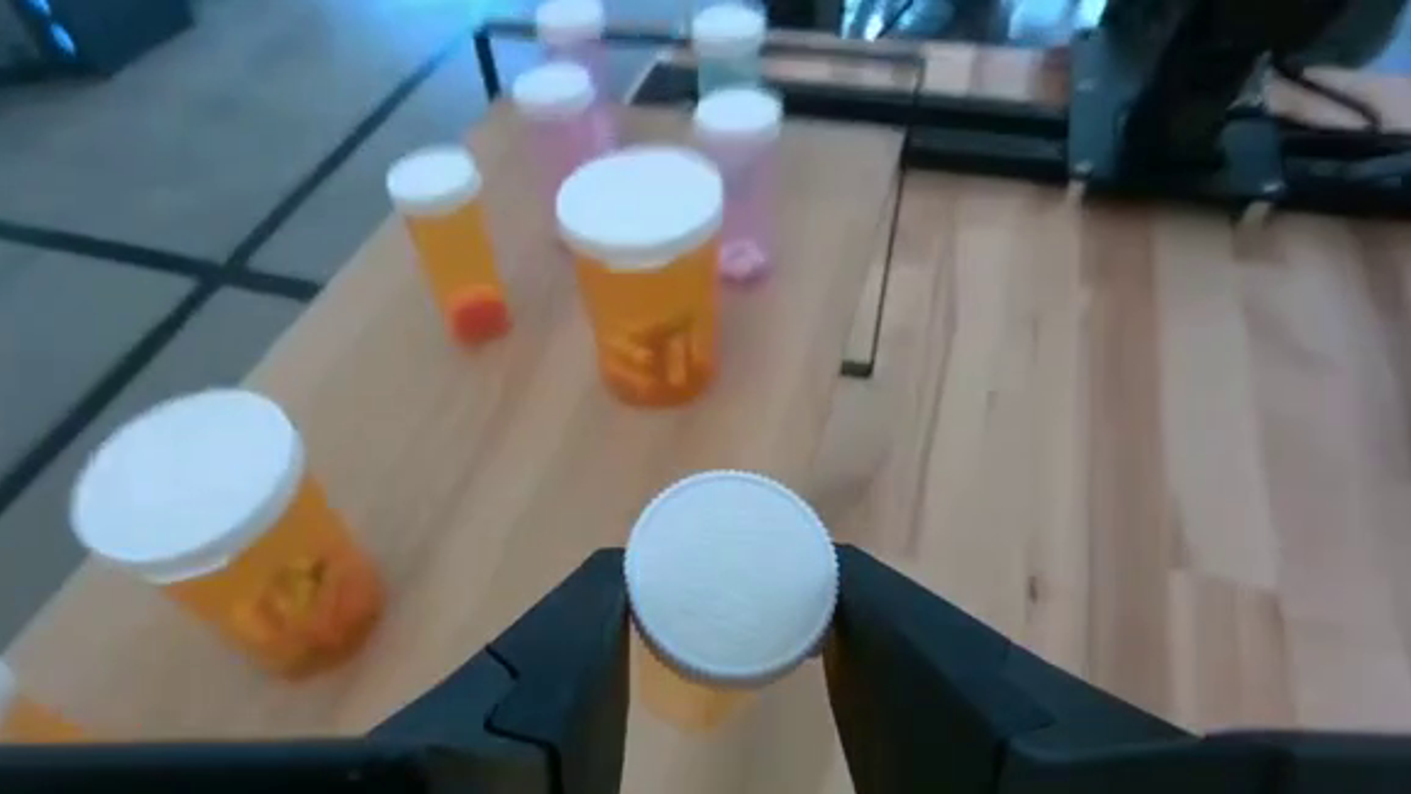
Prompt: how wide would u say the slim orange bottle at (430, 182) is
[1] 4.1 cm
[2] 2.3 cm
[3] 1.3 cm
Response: [2]

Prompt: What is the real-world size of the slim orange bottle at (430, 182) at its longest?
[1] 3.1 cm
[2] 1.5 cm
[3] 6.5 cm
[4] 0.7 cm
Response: [3]

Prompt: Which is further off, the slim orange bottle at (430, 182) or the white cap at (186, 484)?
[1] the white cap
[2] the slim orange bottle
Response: [2]

